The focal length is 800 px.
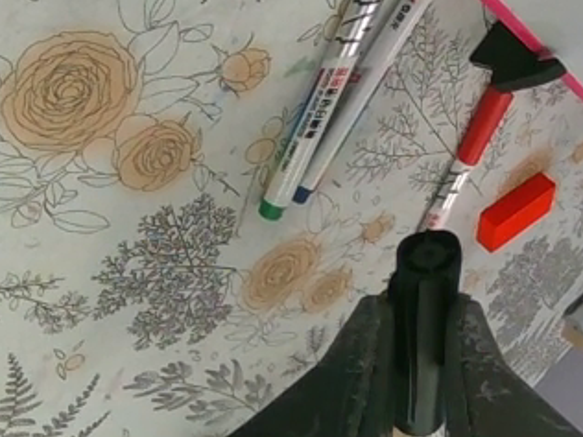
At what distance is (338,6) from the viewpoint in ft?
0.876

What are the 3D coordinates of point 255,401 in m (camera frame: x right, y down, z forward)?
(-0.016, 0.091, 0.411)

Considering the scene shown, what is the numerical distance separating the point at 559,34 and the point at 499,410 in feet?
0.842

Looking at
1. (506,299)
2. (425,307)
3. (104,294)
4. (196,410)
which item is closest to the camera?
(425,307)

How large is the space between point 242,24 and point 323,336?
0.207 metres

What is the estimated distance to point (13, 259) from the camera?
0.256m

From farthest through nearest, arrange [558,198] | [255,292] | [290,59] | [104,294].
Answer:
[558,198] > [255,292] > [104,294] > [290,59]

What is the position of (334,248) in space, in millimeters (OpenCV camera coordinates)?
(21, 13, 364)

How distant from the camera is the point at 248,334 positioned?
0.368m

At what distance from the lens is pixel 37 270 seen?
0.265 meters

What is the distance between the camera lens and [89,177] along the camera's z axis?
0.252 metres

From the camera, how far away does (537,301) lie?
602mm

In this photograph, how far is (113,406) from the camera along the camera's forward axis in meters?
0.341

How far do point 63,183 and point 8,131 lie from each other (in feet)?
0.089

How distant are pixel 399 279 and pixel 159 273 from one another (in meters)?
0.189

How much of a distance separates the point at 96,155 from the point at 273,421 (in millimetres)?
183

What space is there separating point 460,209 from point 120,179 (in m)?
0.213

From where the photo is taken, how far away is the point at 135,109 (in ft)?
0.806

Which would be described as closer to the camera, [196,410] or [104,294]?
[104,294]

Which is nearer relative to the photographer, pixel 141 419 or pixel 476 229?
pixel 141 419

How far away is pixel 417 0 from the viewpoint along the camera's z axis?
27.6 cm

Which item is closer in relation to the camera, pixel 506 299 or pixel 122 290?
pixel 122 290

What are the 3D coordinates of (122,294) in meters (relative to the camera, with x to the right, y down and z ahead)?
(-0.058, 0.026, 0.298)
